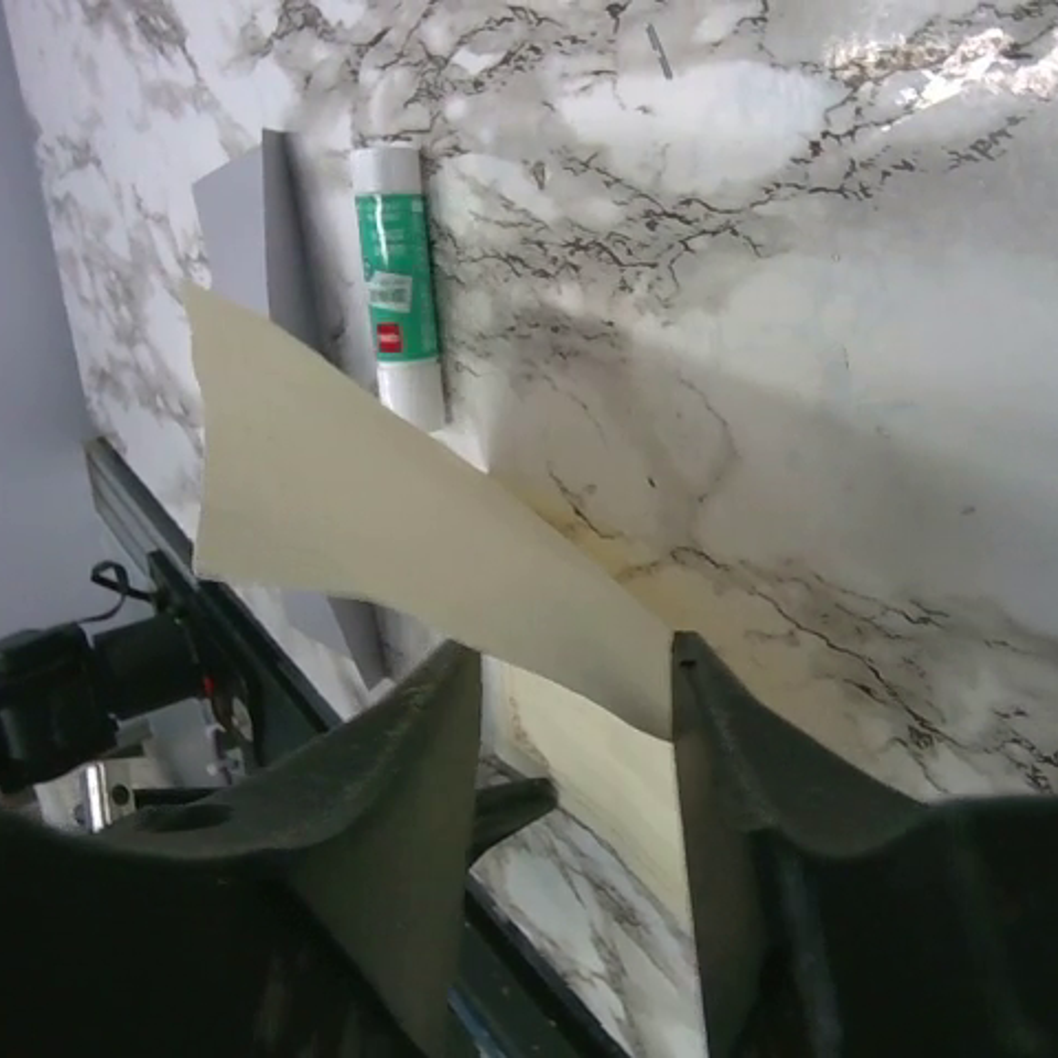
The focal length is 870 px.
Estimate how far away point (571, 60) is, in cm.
19.7
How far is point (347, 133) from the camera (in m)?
0.282
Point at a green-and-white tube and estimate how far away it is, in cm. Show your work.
Position in the image: (389, 186)
Endpoints: (366, 292), (431, 284)
Apparent size = sqrt((431 - 366)**2 + (292 - 284)**2) = 65 px
Real size ~ 2.0 cm
Distance from the camera = focal length * real size / apparent size = 870 * 2.0 / 65 = 26.8 cm
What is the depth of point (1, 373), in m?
0.703
